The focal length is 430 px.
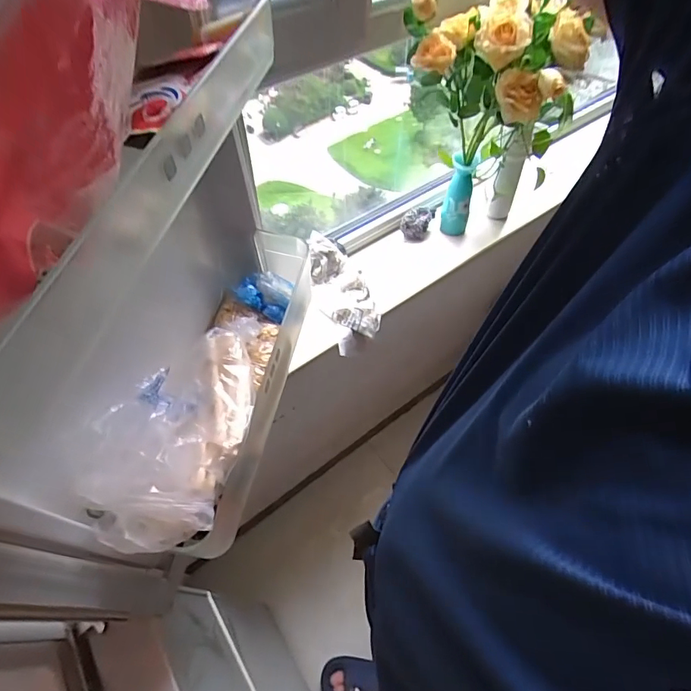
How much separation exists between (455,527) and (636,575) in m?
0.133

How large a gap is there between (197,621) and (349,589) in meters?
0.814

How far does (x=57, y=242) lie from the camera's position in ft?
0.684

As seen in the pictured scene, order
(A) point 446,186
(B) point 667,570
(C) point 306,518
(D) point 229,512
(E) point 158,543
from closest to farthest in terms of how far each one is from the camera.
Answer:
1. (B) point 667,570
2. (E) point 158,543
3. (D) point 229,512
4. (A) point 446,186
5. (C) point 306,518

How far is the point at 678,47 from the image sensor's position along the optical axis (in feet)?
0.706

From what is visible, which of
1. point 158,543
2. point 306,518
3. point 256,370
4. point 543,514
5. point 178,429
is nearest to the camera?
point 543,514

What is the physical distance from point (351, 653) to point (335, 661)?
0.197 ft

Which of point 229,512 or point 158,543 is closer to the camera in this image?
point 158,543

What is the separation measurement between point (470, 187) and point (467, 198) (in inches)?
0.96

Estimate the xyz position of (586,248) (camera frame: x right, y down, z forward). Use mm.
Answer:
(151, -61, 268)

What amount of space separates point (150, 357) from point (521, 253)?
0.908 m

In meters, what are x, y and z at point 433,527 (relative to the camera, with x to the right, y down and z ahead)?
(0.064, 0.133, 0.311)

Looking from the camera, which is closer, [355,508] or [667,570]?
[667,570]

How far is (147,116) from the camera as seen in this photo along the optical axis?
0.288 m

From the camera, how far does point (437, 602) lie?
27.5 centimetres

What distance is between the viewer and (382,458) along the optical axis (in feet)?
4.819

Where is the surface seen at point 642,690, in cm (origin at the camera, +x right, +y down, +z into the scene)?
(10.3, 12.0, 14.8)

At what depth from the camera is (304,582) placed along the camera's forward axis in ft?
4.278

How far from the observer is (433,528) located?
1.016 feet

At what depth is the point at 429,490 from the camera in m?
0.341

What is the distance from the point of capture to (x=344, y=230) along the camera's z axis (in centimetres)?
97.2

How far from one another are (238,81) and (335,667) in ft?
4.413

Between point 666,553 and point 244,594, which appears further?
point 244,594
